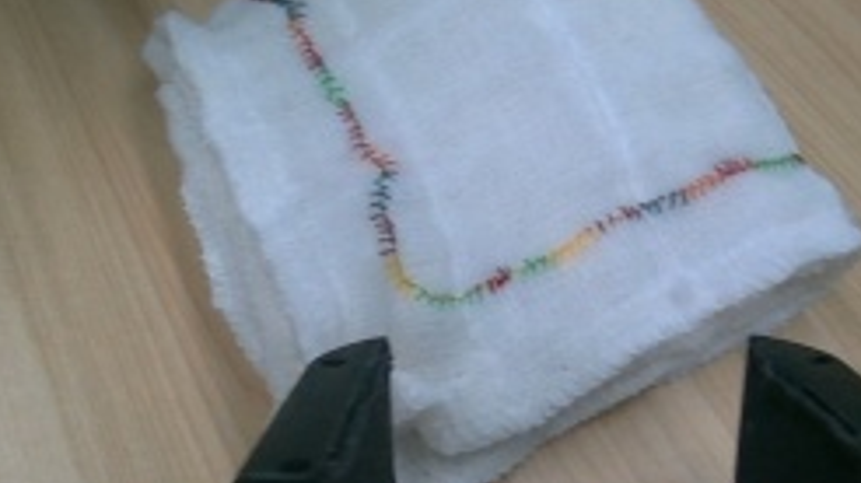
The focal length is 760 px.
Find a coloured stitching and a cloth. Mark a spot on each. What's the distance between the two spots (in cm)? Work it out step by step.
Coloured stitching: pixel (736, 166), depth ≈ 17.6 cm
Cloth: pixel (502, 183), depth ≈ 16.8 cm
Difference across the image ≈ 5.5 cm
Depth difference = 17.6 - 16.8 = 0.8 cm
Distance = √(difference across the image² + depth difference²) = √(5.5² + 0.8²) = 5.6 cm
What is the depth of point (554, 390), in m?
0.16
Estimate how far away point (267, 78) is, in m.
0.17
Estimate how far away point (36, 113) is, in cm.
19.0
